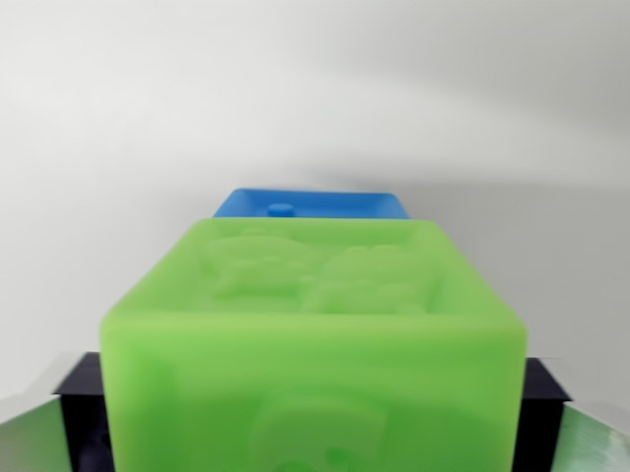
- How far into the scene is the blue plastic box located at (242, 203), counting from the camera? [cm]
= 14.9
